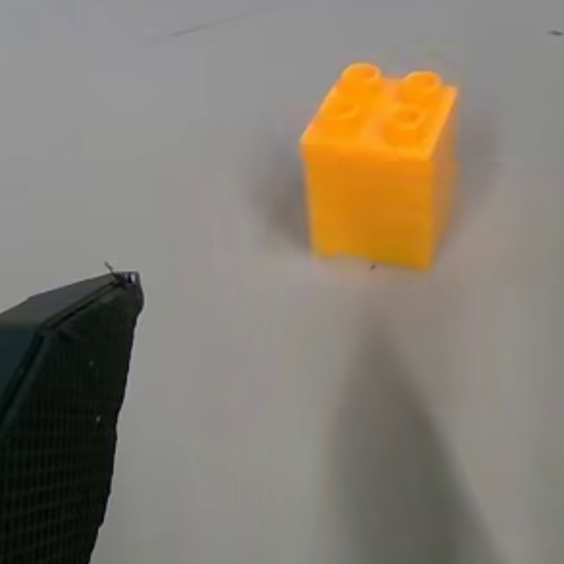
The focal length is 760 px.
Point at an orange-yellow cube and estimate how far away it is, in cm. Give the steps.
Position in the image: (382, 133)
Opposite edges: (366, 259), (389, 80)
Size in the image = √((389 - 366)² + (259 - 80)²) = 180 px
Real size ≈ 4.4 cm
Depth = focal length × real size / size in the image = 760 × 4.4 / 180 = 18.6 cm
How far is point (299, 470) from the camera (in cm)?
15.1
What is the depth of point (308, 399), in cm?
16.5
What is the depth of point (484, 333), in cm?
17.8
